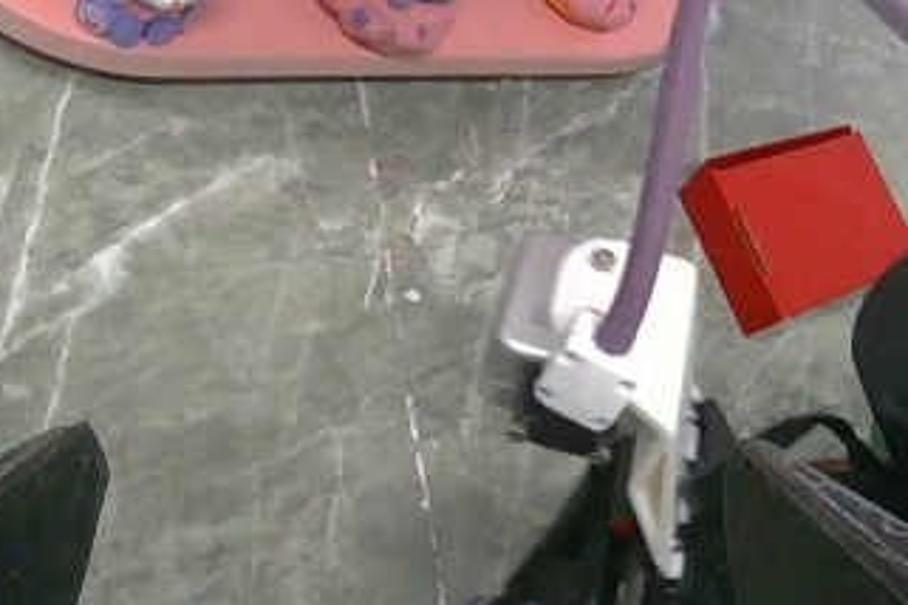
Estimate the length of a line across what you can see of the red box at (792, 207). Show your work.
Real span: about 8.5 cm
Opposite edges: (765, 145), (834, 300)
Apparent span = sqrt((834 - 765)^2 + (300 - 145)^2) = 170 px
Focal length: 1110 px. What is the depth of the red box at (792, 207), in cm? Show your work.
Depth = focal length * real span / apparent span = 1110 * 8.5 / 170 = 55.5 cm
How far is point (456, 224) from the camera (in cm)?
47.3
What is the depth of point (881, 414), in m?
0.214
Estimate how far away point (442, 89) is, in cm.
49.6
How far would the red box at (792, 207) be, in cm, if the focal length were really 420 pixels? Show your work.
Depth = focal length * real span / apparent span = 420 * 8.5 / 170 = 21.0 cm
